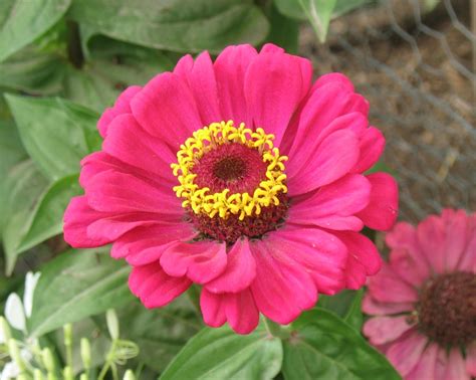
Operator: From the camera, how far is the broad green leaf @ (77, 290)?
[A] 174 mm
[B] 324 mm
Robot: [B]
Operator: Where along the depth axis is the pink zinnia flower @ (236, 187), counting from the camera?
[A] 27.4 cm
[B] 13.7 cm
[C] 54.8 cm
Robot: [A]
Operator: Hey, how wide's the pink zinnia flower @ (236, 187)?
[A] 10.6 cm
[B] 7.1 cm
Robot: [B]
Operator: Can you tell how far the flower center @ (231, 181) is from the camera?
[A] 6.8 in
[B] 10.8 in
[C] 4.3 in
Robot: [B]
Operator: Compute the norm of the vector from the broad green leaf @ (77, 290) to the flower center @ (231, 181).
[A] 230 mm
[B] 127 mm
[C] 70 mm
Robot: [C]
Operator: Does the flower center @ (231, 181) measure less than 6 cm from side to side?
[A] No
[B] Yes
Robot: [B]
